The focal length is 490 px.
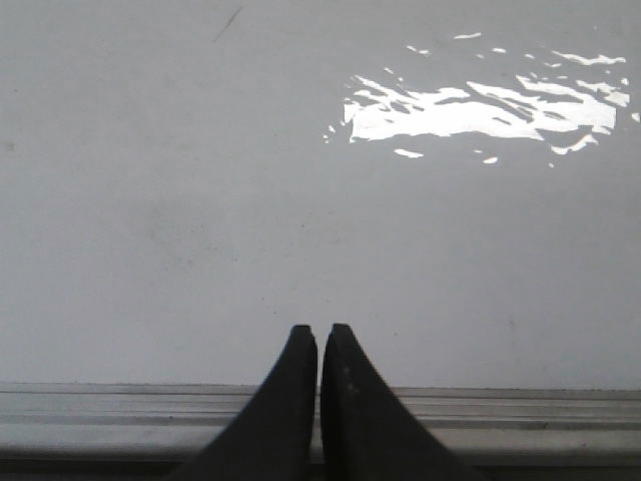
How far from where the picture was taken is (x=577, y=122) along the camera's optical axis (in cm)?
17.8

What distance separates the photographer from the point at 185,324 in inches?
6.57

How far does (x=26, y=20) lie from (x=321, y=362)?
17.4 cm

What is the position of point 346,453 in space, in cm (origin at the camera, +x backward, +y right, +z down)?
(-6.8, 0.3, 3.2)

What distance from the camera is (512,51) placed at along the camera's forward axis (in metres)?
0.184

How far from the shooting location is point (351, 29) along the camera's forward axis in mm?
188

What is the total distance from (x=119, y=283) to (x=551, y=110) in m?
0.164

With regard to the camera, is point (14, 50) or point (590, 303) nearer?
point (590, 303)

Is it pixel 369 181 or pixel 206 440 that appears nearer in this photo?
pixel 206 440

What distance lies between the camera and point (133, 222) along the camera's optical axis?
17.4cm

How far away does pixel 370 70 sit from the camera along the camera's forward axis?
184 mm

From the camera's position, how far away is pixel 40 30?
190mm

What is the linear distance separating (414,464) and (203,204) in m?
0.129

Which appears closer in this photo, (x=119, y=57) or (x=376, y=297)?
(x=376, y=297)

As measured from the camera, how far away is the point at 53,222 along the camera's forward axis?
0.574ft

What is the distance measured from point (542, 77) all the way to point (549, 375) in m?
0.104

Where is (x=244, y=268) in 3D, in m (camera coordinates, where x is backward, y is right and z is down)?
(-0.170, -0.026, 0.016)

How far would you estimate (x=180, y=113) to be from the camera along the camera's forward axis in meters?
0.182

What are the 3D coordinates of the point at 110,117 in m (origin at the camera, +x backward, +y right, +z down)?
(-0.183, -0.077, -0.038)

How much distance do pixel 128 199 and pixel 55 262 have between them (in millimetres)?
32

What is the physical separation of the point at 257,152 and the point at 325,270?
4.9 centimetres
